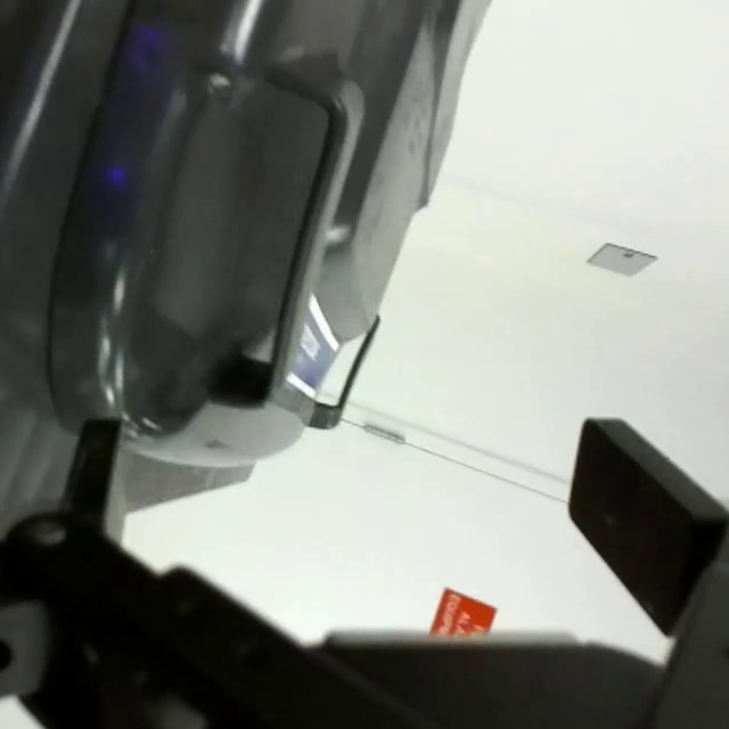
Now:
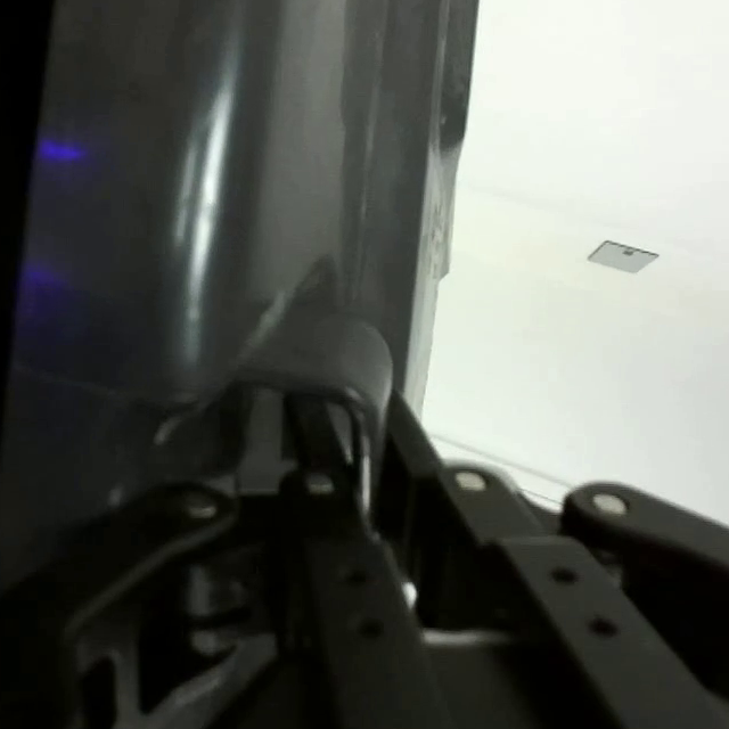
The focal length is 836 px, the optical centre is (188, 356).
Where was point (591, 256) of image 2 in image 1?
[592, 259]
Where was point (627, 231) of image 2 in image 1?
[626, 233]
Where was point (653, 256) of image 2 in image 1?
[651, 258]
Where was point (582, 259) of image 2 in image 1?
[583, 262]
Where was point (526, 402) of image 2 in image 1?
[527, 400]
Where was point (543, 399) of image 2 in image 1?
[544, 397]
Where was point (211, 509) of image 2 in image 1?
on the gripper
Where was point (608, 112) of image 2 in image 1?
[621, 116]
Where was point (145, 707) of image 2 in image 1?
on the gripper
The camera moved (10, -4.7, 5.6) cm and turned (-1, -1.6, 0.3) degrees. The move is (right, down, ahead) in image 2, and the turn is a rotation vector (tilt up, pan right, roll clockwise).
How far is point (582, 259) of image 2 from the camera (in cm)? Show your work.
Match in image 1: (583, 262)
Lens distortion: small
With the camera's turn undone = (583, 262) rotated by (1, 1.6, -0.3) degrees = (612, 244)
Shift in x = 612 - 582 = 30 px
Pixels from centre = 612 - 188 = 424 px
Depth = (focal length * move right - pixels from centre * move ahead) / shift = (836 * 10 - 424 * 5.6) / 30 = (8360 - 2374.4) / 30 = 5985.6 / 30 = 199.5 cm
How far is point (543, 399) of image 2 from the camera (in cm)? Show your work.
Match in image 1: (544, 397)
Lens distortion: small
With the camera's turn undone = (544, 397) rotated by (1, 1.6, -0.3) degrees = (572, 381)
Shift in x = 572 - 543 = 29 px
Pixels from centre = 572 - 188 = 384 px
Depth = (focal length * move right - pixels from centre * move ahead) / shift = (836 * 10 - 384 * 5.6) / 29 = (8360 - 2150.4) / 29 = 6209.6 / 29 = 214.1 cm
